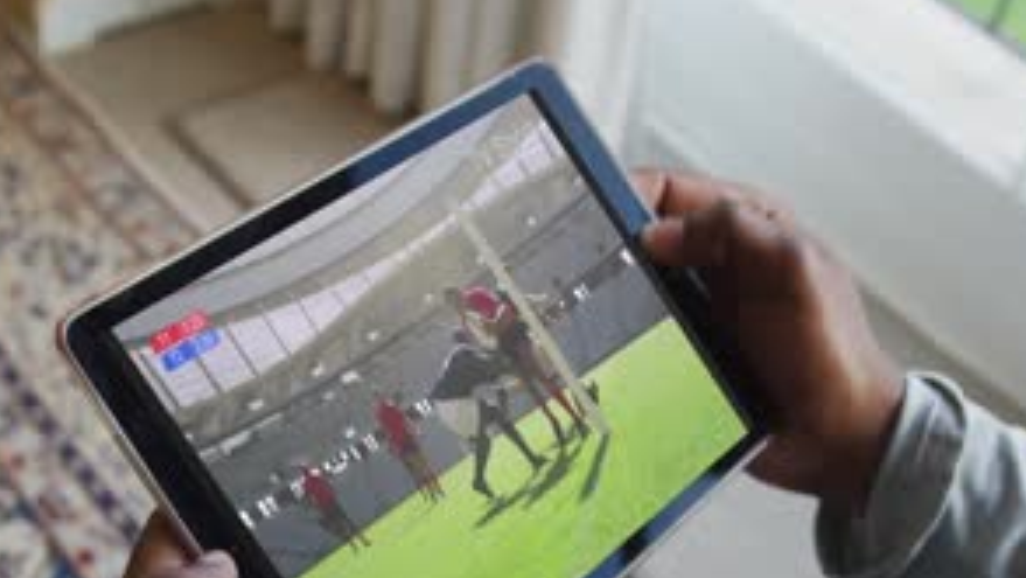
the tablet camera range: 70 cm
